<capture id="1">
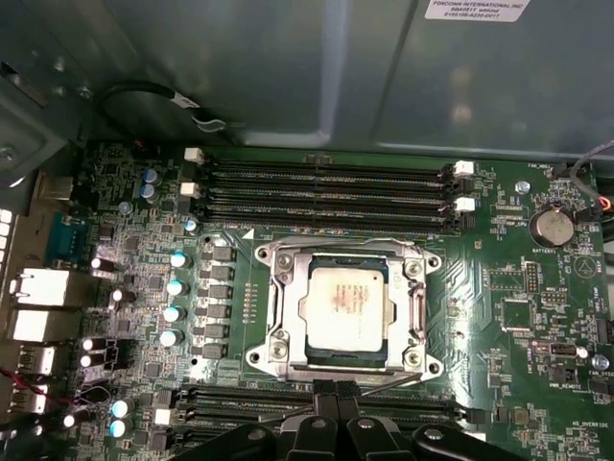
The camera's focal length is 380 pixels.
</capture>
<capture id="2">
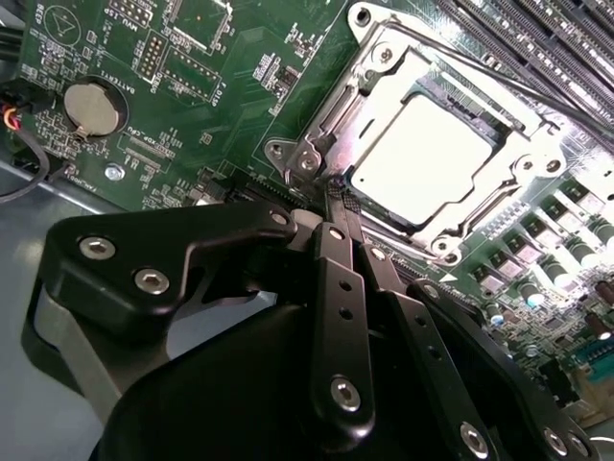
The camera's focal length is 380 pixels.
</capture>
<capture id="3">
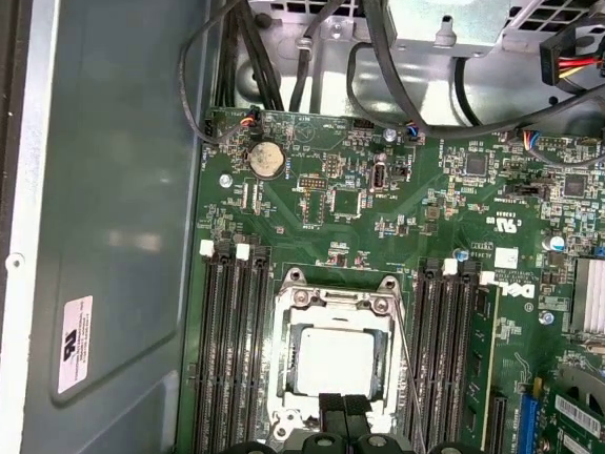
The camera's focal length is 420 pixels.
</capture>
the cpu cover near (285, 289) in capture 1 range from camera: 203 mm
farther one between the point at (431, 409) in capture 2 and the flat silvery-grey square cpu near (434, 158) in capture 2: the flat silvery-grey square cpu near (434, 158) in capture 2
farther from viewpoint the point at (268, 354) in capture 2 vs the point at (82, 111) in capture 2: the point at (82, 111) in capture 2
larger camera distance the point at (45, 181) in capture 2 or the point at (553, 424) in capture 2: the point at (45, 181) in capture 2
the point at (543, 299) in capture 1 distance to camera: 205 mm
